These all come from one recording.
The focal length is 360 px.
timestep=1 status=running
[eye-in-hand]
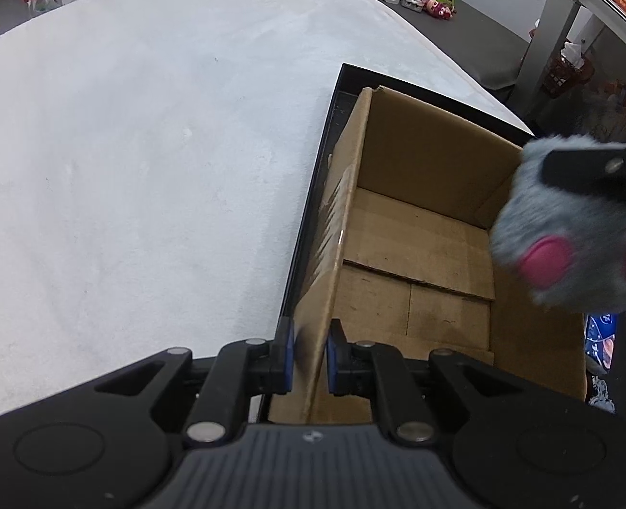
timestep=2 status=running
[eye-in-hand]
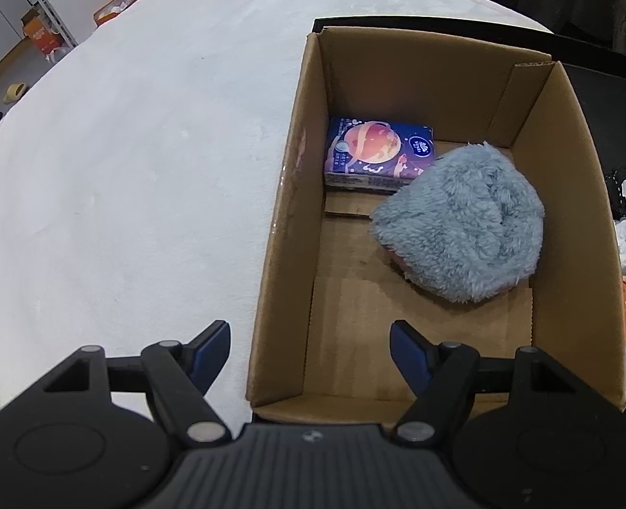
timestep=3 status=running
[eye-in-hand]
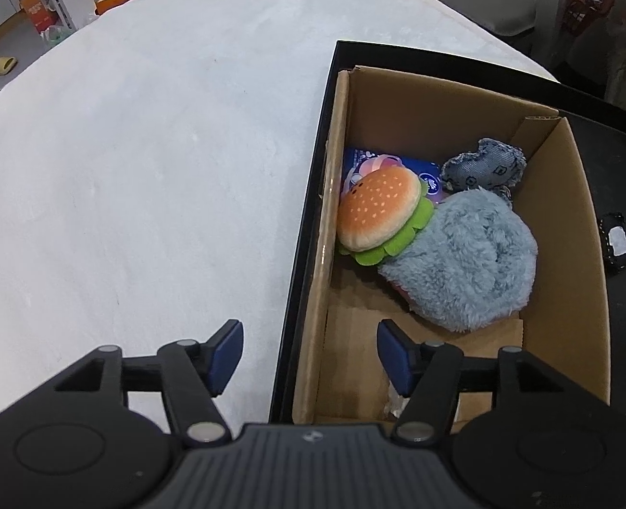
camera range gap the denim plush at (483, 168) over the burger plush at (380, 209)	3.2 centimetres
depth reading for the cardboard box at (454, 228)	17.1 centimetres
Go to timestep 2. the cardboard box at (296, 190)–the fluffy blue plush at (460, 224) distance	7.4 centimetres
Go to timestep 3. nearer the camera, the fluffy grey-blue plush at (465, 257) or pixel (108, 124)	the fluffy grey-blue plush at (465, 257)
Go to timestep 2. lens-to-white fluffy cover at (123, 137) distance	30.1 centimetres
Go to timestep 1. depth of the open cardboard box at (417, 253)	24.9 centimetres
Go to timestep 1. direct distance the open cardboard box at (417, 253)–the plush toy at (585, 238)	15.5 centimetres
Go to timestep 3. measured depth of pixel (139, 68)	33.4 centimetres
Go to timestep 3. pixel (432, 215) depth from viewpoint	18.3 centimetres
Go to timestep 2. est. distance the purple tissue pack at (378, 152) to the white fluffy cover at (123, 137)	24.9 centimetres
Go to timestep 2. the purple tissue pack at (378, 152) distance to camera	20.8 centimetres
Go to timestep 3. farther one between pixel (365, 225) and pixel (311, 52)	pixel (311, 52)
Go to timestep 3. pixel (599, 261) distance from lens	14.0 centimetres
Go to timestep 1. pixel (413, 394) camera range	7.3 centimetres
